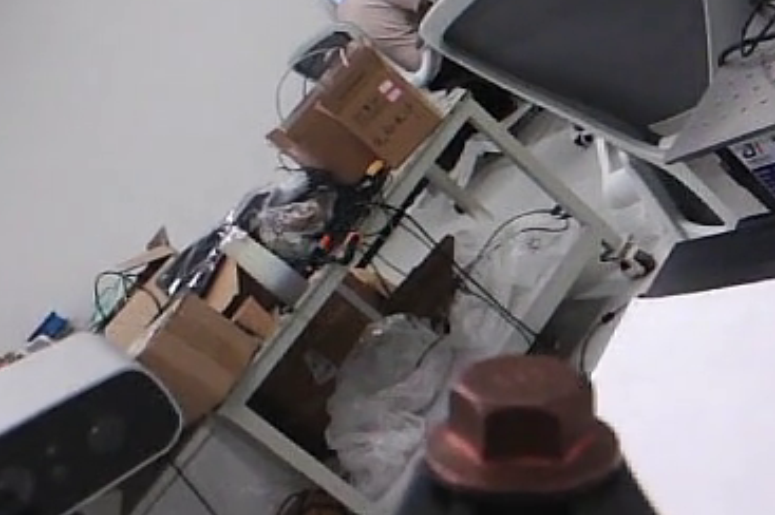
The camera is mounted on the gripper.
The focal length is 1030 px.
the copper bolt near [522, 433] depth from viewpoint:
10.2 centimetres.
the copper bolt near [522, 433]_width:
1.7 centimetres.
